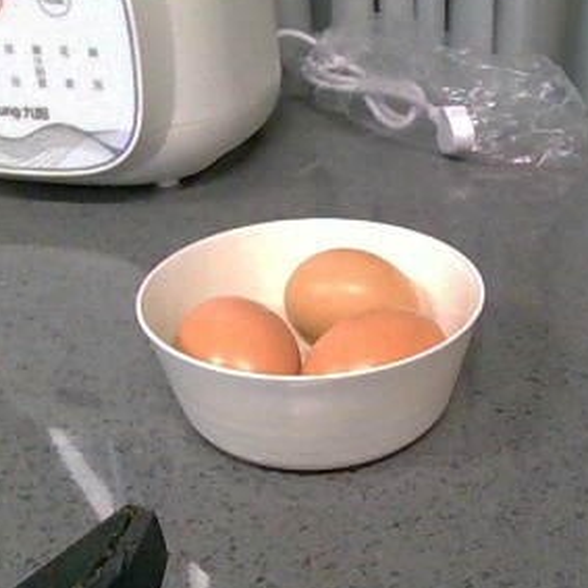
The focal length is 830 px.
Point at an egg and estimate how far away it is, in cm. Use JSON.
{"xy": [229, 331], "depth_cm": 26.8}
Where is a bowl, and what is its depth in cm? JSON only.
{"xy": [279, 420], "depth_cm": 24.9}
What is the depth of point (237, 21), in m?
0.476
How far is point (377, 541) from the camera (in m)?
0.247
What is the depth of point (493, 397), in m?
0.314
